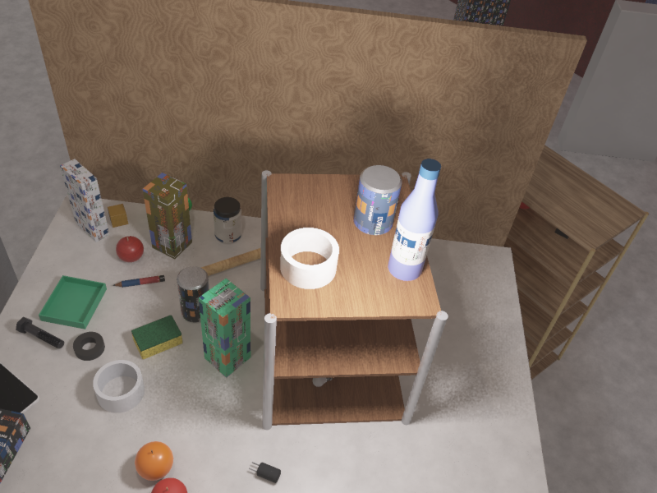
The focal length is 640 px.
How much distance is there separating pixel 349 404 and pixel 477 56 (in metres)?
0.791

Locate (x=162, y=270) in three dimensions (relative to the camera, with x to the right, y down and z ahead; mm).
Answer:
(-396, 58, 1536)

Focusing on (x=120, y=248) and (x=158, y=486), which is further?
(x=120, y=248)

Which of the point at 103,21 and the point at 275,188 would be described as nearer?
the point at 275,188

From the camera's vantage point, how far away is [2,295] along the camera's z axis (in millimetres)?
1897

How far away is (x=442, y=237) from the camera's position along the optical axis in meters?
1.798

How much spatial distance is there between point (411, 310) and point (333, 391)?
36.1 cm

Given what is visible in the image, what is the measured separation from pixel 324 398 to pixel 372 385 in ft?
0.348

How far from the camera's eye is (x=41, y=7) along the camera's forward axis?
1.403 meters

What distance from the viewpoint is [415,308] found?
3.502 ft

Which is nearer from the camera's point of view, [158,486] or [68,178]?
[158,486]

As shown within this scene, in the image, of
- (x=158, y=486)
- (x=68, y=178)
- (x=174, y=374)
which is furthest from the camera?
(x=68, y=178)

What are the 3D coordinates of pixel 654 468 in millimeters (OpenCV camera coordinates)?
(1103, 751, 2179)

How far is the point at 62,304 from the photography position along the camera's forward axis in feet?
4.726

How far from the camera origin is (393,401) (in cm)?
133.6

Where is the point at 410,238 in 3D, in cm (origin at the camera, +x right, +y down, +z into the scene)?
(13.1, -1.3, 103.6)

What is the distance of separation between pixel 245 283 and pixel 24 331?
488 mm

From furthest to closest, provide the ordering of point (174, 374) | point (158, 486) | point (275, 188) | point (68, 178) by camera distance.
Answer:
1. point (68, 178)
2. point (174, 374)
3. point (275, 188)
4. point (158, 486)

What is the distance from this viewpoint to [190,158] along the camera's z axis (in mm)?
1673

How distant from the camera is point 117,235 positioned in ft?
5.256

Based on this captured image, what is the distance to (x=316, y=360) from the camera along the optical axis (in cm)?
118.5

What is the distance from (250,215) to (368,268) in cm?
74.9

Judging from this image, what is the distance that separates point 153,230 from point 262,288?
0.961 feet
